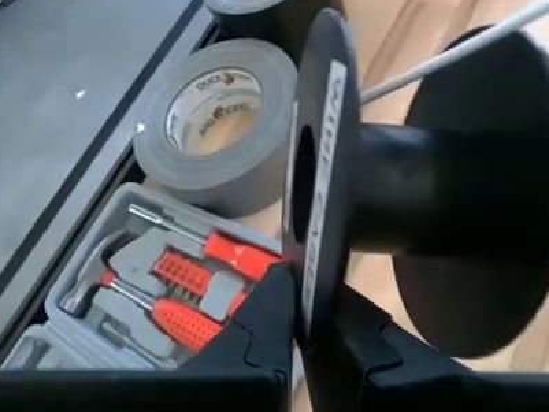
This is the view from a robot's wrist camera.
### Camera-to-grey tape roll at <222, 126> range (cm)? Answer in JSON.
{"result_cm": 39.7}

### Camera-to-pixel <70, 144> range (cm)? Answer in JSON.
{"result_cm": 181.5}

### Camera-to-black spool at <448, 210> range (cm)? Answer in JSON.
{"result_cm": 10.1}

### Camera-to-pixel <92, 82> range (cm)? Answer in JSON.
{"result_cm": 198.9}

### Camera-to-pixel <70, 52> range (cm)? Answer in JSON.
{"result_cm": 217.9}

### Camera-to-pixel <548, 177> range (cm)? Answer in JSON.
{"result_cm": 8.4}

